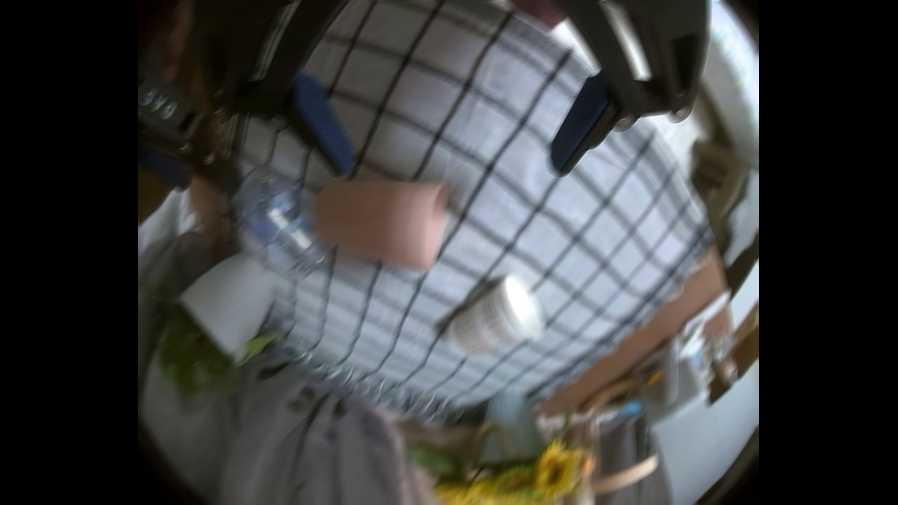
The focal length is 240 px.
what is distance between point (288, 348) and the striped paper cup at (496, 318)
Around 429 mm, point to point.
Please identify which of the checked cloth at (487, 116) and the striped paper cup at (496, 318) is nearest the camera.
The checked cloth is the nearer one.
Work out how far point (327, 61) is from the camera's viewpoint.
Looks like 156 mm.
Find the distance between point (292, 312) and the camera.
342 mm from the camera.
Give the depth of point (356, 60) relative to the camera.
Estimated at 158 mm.
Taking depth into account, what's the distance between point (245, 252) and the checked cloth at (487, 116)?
Estimated: 402 mm.
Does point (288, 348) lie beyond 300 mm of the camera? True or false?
True
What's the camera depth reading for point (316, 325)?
Roughly 349 mm.
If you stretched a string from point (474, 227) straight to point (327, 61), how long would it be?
Around 225 mm, point to point.
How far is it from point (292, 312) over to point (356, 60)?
They're about 397 mm apart.
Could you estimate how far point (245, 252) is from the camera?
Looks like 284 mm.
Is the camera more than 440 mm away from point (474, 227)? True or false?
False
